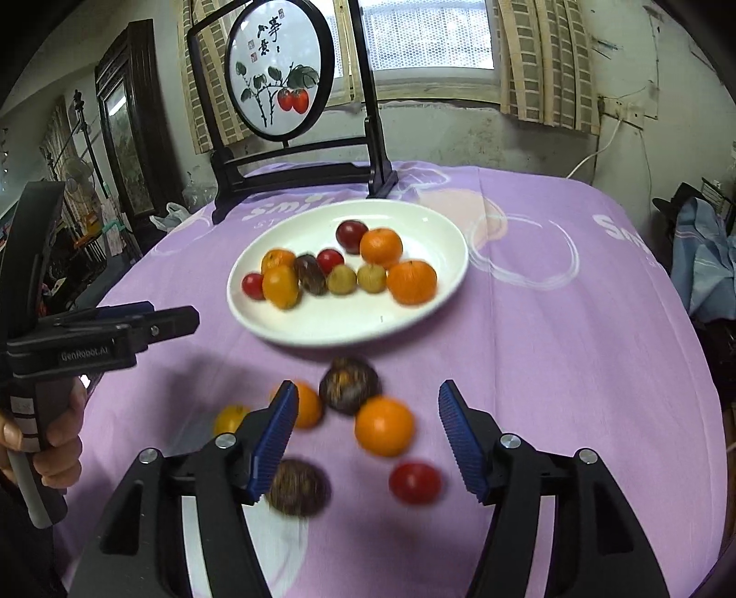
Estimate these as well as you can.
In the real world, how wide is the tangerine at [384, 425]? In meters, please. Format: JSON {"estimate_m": 0.037}
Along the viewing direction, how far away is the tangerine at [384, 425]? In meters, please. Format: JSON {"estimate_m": 0.155}
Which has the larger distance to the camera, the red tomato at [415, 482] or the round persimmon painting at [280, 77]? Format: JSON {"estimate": "round persimmon painting"}
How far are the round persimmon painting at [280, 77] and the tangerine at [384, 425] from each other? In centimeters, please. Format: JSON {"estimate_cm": 49.8}
